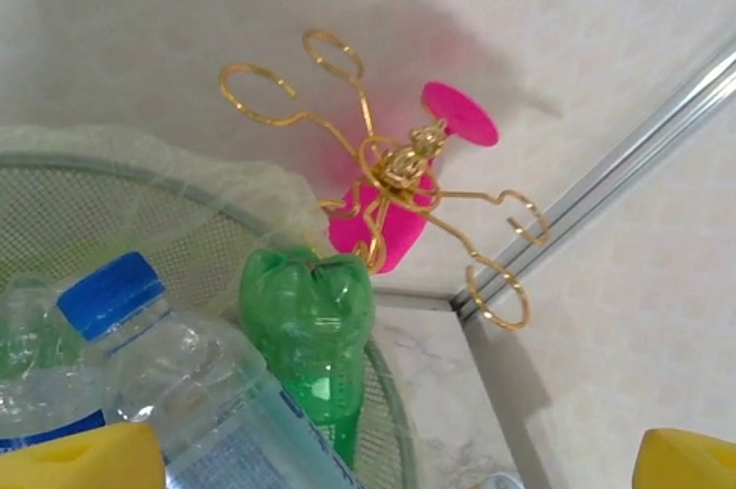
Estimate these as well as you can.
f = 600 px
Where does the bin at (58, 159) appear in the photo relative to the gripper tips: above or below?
above
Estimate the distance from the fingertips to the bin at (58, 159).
approximately 24.7 centimetres
